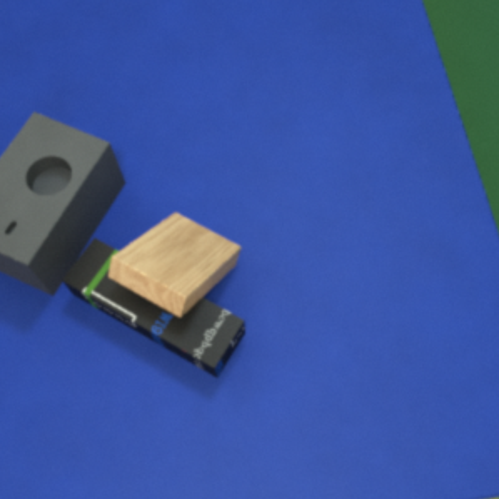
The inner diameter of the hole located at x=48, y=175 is 29 mm.
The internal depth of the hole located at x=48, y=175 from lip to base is 13 mm.
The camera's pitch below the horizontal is 65°.
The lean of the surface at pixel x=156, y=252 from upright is 56°.
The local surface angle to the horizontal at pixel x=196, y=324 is 0°.
